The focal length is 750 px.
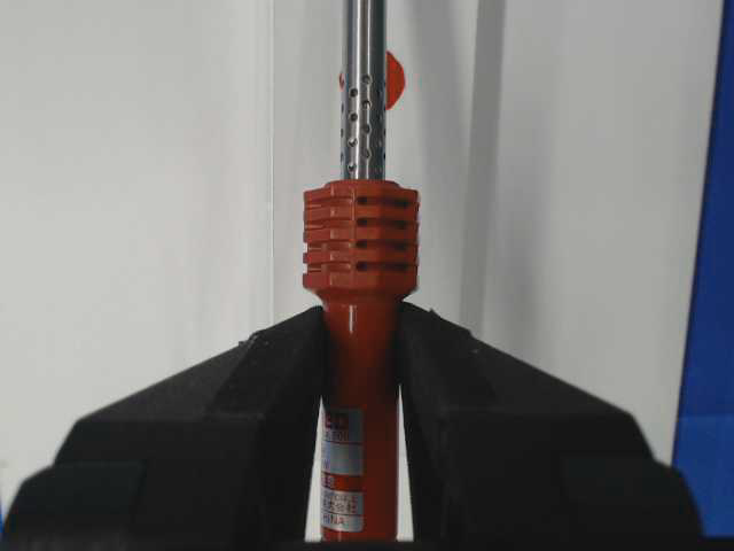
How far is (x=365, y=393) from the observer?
15.0cm

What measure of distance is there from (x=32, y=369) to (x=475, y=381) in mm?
185

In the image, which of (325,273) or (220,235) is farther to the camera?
(220,235)

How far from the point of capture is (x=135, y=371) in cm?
24.3

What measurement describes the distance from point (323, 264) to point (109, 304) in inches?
4.42

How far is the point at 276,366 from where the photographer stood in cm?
10.6

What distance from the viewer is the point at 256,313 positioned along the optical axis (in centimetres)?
24.3

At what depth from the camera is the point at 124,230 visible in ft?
0.76

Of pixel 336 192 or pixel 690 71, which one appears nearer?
pixel 336 192

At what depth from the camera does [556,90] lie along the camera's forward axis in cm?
23.4

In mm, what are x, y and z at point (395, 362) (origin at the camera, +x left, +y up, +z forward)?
(-7, -15, 152)

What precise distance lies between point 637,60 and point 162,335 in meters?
0.17

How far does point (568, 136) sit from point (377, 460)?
136 millimetres

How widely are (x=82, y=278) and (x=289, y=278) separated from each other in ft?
0.21

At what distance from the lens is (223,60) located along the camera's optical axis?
0.22 m

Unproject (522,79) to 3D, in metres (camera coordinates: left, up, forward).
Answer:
(-0.050, 0.064, 0.232)

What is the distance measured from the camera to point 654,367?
265 millimetres

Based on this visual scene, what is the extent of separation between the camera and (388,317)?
0.15 meters

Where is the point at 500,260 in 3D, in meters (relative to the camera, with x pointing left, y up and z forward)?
(-0.046, 0.009, 0.247)

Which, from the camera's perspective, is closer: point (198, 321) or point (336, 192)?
point (336, 192)

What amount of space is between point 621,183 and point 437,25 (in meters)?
0.08
